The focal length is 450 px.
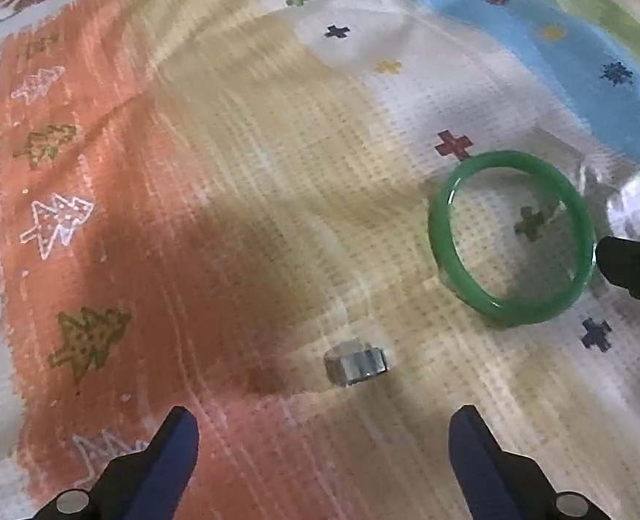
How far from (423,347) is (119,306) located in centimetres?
12.6

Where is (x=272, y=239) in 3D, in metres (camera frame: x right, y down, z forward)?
(-0.019, -0.008, 0.183)

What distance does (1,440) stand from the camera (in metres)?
0.146

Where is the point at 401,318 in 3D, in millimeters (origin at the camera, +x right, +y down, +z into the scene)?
(30, 22, 166)

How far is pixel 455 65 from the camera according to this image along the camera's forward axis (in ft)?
0.777

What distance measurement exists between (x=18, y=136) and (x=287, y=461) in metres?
0.251

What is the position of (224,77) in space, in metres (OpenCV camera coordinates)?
(-0.055, -0.106, 0.243)

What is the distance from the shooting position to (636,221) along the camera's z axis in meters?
0.179

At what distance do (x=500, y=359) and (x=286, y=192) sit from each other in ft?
0.374

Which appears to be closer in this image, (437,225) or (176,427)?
(176,427)

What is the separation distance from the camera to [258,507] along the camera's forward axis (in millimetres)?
138

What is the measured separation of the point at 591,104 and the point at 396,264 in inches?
6.67

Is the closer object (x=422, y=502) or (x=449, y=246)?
(x=422, y=502)

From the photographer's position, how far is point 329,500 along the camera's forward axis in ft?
0.456

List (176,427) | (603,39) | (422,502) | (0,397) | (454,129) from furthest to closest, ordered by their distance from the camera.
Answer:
1. (603,39)
2. (454,129)
3. (0,397)
4. (422,502)
5. (176,427)

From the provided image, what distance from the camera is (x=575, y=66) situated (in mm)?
240

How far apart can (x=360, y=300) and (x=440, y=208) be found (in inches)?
1.91

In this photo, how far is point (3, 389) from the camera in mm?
161

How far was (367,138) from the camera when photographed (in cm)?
21.0

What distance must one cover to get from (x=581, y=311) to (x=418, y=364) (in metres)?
0.076

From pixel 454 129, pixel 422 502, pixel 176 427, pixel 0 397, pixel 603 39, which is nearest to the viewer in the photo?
pixel 176 427

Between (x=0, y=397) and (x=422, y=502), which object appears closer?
(x=422, y=502)

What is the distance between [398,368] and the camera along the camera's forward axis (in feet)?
0.521
